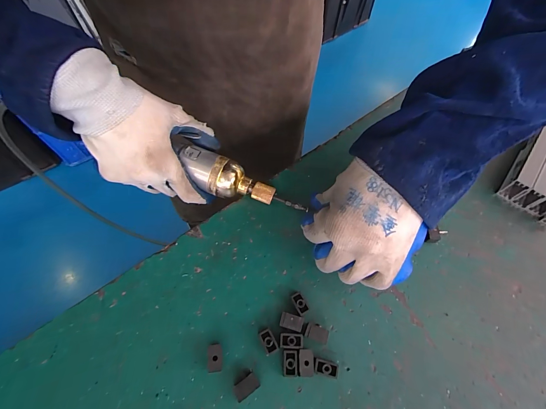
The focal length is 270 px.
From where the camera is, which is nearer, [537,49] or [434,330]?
[537,49]

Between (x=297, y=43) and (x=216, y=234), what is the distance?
288 mm

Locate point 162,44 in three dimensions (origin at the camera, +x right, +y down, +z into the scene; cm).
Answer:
(-13.8, -20.0, 33.8)

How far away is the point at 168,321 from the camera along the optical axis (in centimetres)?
23.1

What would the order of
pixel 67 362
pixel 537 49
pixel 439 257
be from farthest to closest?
pixel 439 257 → pixel 67 362 → pixel 537 49

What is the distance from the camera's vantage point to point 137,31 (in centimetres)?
33.4

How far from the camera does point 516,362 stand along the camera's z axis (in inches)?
8.79

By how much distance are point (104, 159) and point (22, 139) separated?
148.7cm

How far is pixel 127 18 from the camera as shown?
0.32 metres

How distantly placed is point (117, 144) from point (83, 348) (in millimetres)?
171

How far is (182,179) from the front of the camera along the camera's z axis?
0.26 metres

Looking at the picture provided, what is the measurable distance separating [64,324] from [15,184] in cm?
147.9

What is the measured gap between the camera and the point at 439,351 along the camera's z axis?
225 millimetres

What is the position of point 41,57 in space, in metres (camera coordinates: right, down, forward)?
(-0.172, -0.109, 0.200)

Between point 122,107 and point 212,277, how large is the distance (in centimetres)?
16.7

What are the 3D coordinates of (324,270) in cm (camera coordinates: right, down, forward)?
(4.2, 5.4, 22.2)

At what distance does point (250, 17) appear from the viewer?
1.039 ft

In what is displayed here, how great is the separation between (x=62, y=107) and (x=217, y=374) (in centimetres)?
25.0

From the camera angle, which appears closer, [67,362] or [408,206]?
[408,206]

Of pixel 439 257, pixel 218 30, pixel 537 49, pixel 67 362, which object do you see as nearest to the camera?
pixel 537 49

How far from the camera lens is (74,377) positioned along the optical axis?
20.9cm

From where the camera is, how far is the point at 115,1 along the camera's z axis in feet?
1.02

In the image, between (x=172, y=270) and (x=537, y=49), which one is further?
(x=172, y=270)
